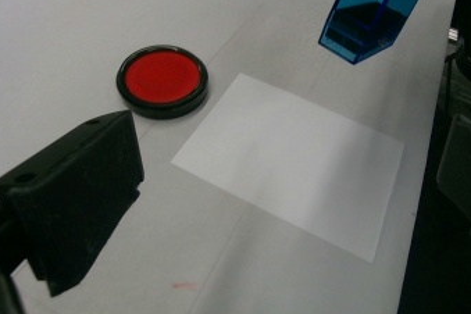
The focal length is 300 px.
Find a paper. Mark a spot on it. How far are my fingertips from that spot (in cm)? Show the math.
Where the fingertips would meet: pixel (282, 137), depth ≈ 10.8 cm
Paper: pixel (295, 159), depth ≈ 22.4 cm
Ahead = object depth - fingertip depth = 22.4 - 10.8 = 11.6 cm
Right of the fingertips ≈ 1.4 cm
Down from the fingertips ≈ 1.1 cm
Distance = √(ahead² + right² + down²) = √(11.6² + 1.4² + 1.1²) = 11.7 cm
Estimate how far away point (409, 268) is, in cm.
19.6
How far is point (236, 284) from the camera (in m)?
0.173
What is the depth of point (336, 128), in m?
0.245
